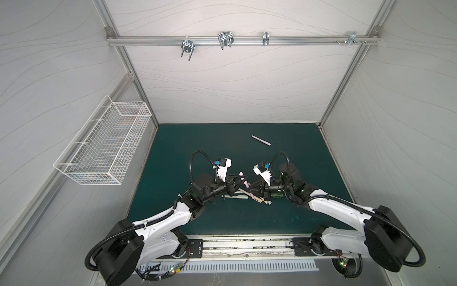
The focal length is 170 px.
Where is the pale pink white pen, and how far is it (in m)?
(261, 140), 1.150 m
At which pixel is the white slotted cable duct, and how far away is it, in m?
(260, 265), 0.719 m
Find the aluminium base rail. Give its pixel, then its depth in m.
(222, 248), 0.763 m
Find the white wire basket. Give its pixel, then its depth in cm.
(105, 145), 71.3 cm
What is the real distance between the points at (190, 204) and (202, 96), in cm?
69.7
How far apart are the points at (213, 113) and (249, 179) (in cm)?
61.1
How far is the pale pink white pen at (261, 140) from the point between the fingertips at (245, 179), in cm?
46.1
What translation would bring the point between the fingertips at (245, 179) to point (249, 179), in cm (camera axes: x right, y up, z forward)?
1.6, -0.1, -0.6
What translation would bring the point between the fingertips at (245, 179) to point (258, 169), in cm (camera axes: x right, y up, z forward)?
4.8, 5.1, -4.3
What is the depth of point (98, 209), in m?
0.71
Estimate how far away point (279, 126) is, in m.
1.24
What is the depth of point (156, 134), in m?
1.20
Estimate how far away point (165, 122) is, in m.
1.26
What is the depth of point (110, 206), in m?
0.79
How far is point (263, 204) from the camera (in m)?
0.88
